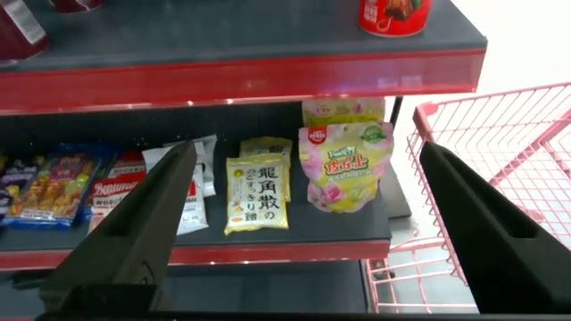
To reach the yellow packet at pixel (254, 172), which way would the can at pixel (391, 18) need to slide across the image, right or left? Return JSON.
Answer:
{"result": "left"}
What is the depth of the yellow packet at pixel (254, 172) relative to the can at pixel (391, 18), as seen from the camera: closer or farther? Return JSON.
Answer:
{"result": "farther"}
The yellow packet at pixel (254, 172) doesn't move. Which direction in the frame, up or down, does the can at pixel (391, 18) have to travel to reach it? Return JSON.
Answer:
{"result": "down"}
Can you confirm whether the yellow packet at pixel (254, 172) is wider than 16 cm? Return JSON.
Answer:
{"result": false}
